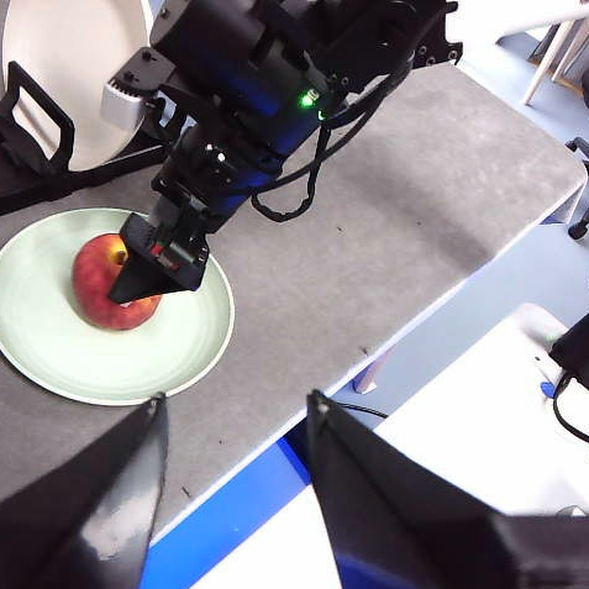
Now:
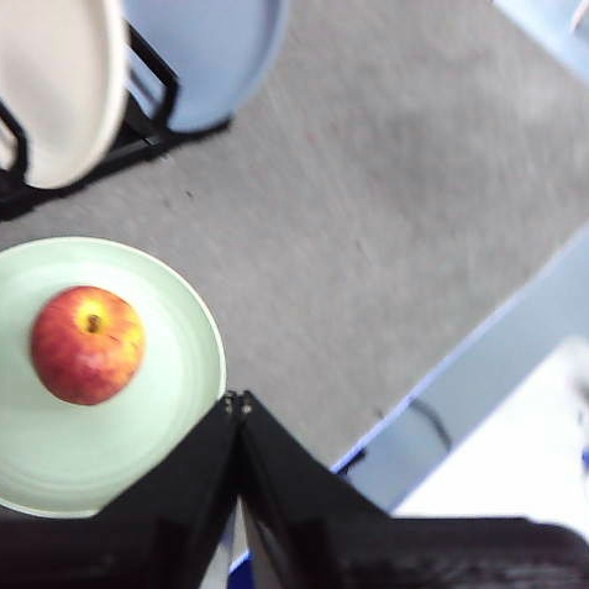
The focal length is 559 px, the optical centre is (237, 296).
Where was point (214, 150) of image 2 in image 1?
hidden
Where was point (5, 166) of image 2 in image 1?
[49, 156]
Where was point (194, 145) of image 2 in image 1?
hidden
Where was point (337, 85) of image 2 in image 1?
hidden
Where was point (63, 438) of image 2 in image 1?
[102, 356]
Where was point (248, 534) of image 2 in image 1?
on the gripper
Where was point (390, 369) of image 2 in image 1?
[372, 320]
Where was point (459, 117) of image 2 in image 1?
[419, 139]
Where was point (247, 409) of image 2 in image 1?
on the gripper
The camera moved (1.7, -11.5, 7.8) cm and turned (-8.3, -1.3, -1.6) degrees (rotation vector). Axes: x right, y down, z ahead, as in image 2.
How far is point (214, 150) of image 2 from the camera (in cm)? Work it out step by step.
Same point in image 1: hidden, so can't triangulate
Estimated depth ~ 54.4 cm
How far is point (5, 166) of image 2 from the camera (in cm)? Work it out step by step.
Same point in image 1: (49, 156)
Lens distortion: small
Without the rotation = (49, 156) rotated by (8.3, 1.3, 1.6) degrees = (59, 62)
Parallax in y = 62 - 166 = -104 px
Pixels from centre = 62 - 296 = -234 px
Depth = (focal length * move down - pixels from centre * move ahead) / parallax = (559 * (-11.5) - (-234) * 7.8) / (-104) = (-6428.5 - (-1825.2)) / (-104) = -4603.3 / (-104) = 44.3 cm
